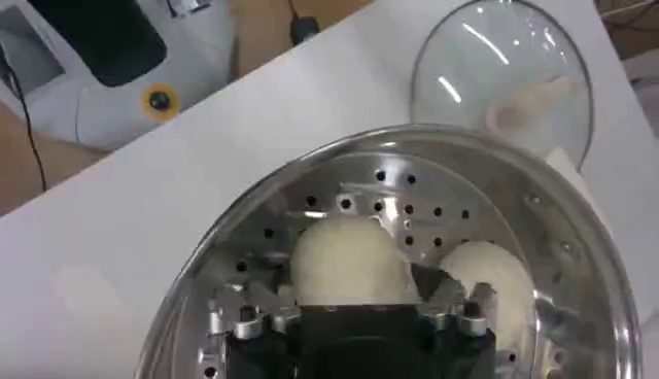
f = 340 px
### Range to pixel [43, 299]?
about 31.0 centimeters

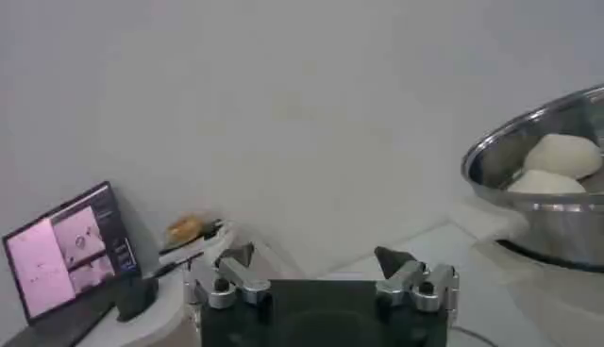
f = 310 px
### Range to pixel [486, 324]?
about 43.0 centimeters

